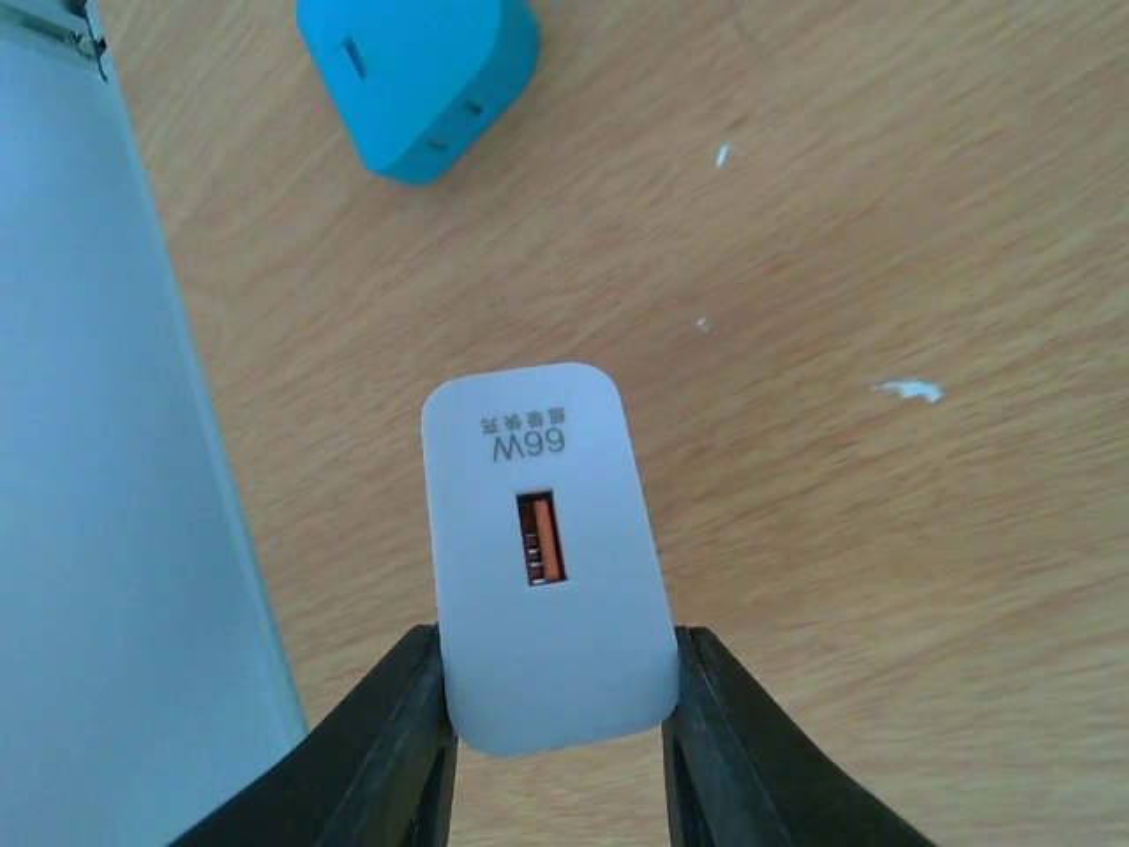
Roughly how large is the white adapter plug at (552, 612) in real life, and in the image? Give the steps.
Physical size ≈ 4.8 cm
Edges: (518, 371), (571, 743)
Size in the image = sqrt((571 - 518)^2 + (743 - 371)^2) = 376 px
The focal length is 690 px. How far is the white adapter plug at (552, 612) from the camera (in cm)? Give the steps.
Distance = focal length * physical size / size in the image = 690 * 4.8 / 376 = 8.8 cm
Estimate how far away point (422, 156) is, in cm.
17.2
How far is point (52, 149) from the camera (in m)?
0.308
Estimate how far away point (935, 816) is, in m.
0.125
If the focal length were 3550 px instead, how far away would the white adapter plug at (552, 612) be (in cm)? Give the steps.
Distance = focal length * physical size / size in the image = 3550 * 4.8 / 376 = 45.3 cm
